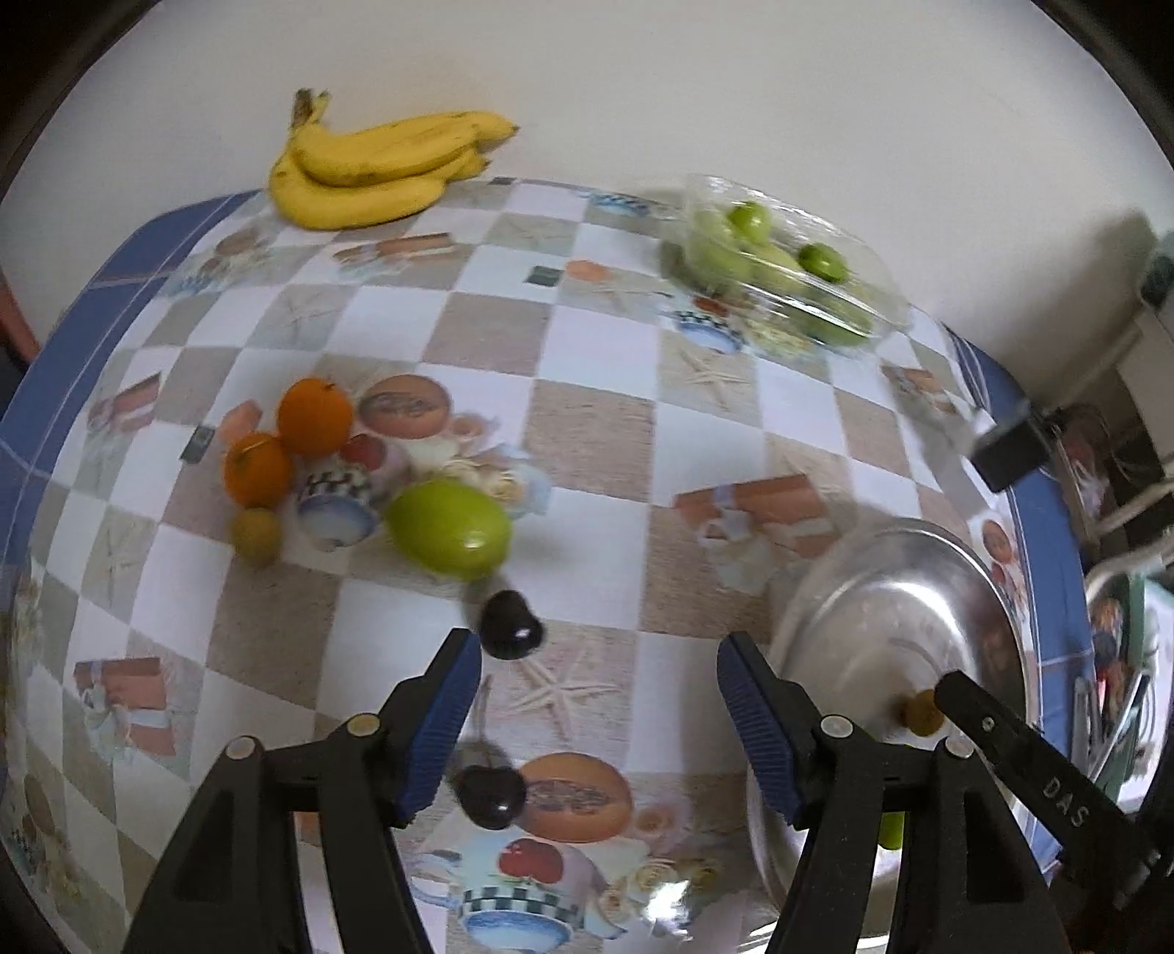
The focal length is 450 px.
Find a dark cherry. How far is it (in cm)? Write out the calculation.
Location: (511, 630)
Opposite edges: (487, 601), (526, 655)
Size in the image = sqrt((526 - 487)^2 + (655 - 601)^2) = 67 px
True size ≈ 2.6 cm
Distance from the camera = focal length * true size / size in the image = 450 * 2.6 / 67 = 17.5 cm
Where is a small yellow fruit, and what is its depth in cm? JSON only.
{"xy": [254, 528], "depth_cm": 15.8}
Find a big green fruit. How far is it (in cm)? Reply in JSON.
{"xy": [748, 220], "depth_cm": 29.6}
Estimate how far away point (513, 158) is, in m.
0.32
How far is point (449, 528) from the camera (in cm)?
16.3
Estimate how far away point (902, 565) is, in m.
0.21
